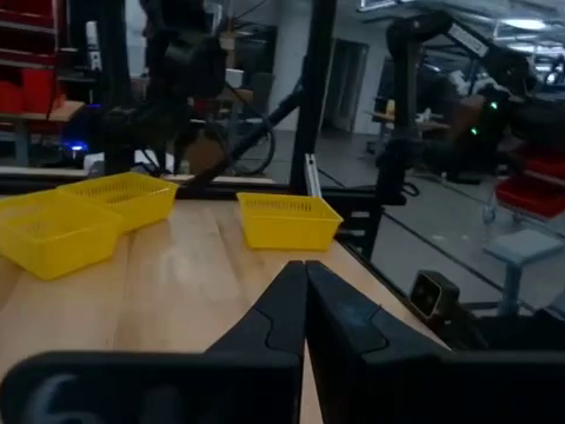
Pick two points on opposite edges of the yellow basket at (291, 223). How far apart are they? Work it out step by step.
Physical size: about 14.9 cm
Edges: (241, 220), (338, 225)
Size in pixels = sqrt((338 - 241)^2 + (225 - 220)^2) = 97 px
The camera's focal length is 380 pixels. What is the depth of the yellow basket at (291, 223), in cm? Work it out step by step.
Distance from the camera = focal length * physical size / size in pixels = 380 * 14.9 / 97 = 58.4 cm
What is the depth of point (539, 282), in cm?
240.8
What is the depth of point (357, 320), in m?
0.071
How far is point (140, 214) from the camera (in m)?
0.589
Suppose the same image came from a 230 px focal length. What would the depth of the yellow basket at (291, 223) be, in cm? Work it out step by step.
Distance from the camera = focal length * physical size / size in pixels = 230 * 14.9 / 97 = 35.3 cm
